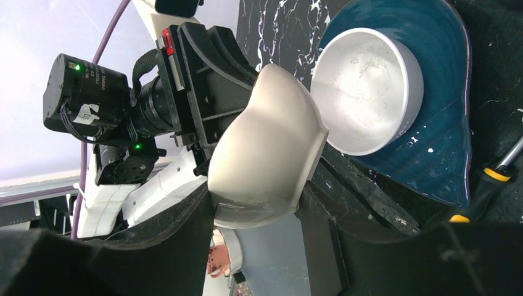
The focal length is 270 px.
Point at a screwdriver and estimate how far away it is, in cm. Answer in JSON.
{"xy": [494, 179], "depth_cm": 18.9}
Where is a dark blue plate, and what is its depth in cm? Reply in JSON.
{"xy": [424, 160], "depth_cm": 22.8}
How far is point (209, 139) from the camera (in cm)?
21.5
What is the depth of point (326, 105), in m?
0.277
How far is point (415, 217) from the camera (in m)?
0.267
